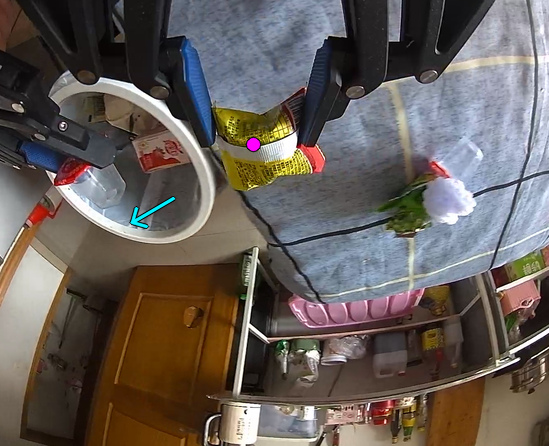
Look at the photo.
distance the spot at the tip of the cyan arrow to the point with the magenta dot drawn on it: 30.7 centimeters.
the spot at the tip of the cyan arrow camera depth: 33.6 centimeters.
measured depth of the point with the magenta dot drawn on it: 10.6 centimeters.
